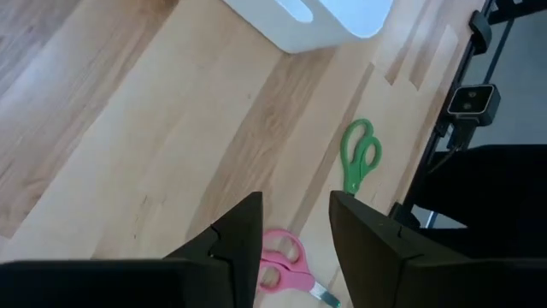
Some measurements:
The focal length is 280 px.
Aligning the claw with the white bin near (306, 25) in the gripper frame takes 1.1cm right and 7.6cm up.
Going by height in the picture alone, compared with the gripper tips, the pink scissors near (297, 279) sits lower.
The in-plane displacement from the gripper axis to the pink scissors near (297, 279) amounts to 1.0cm right and 14.6cm down.
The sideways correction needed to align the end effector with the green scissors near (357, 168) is 7.7cm right.
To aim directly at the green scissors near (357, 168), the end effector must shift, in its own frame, down.
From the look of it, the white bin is 18.9cm from the camera.
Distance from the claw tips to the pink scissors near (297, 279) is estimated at 18.5cm.
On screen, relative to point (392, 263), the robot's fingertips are higher.
